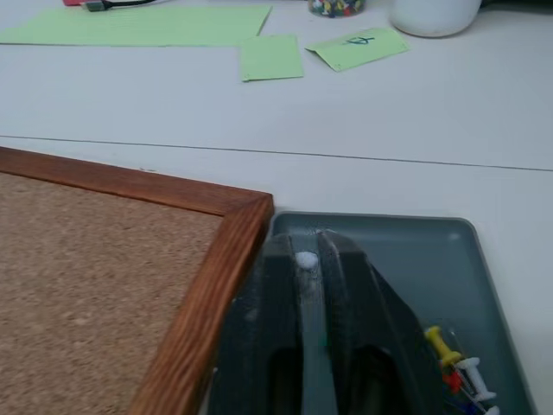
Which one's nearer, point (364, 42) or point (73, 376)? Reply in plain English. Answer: That would be point (73, 376).
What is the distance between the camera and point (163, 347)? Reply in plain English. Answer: It's 126 mm away.
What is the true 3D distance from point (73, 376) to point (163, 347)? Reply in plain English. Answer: 33 mm or so.
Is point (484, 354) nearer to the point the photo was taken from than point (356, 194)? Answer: yes
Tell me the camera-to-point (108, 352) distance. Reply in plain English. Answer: Roughly 128 mm from the viewpoint.
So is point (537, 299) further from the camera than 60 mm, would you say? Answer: yes
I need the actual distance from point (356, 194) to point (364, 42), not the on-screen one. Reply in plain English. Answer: Around 189 mm, point to point.
